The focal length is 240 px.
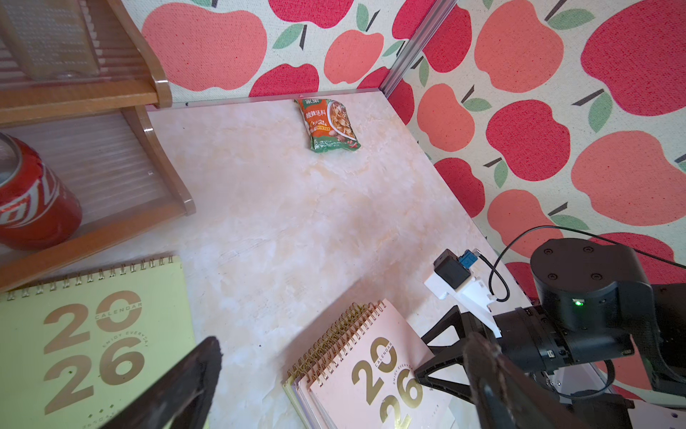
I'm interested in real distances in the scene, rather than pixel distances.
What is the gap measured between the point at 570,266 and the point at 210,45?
52.5 cm

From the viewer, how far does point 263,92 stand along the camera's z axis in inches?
19.98

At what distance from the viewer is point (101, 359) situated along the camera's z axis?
0.23m

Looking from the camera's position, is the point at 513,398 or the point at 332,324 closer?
the point at 513,398

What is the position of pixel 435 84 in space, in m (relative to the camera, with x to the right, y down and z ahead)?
(0.274, -0.333, 0.677)

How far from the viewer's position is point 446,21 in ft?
2.00

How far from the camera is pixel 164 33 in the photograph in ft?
1.08

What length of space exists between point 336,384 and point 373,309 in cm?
10.4

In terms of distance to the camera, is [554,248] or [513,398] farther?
[554,248]

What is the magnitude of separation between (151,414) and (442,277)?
11.01 inches

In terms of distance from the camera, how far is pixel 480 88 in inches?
23.74

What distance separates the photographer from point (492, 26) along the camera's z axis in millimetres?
549

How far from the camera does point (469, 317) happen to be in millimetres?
294

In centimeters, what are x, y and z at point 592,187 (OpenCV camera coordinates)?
(54.3, -4.5, 51.2)

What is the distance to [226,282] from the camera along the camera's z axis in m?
0.31

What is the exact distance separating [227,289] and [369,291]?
220mm

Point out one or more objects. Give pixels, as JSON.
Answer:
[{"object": "cola can", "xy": [33, 200]}]

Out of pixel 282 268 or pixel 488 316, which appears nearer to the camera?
pixel 488 316
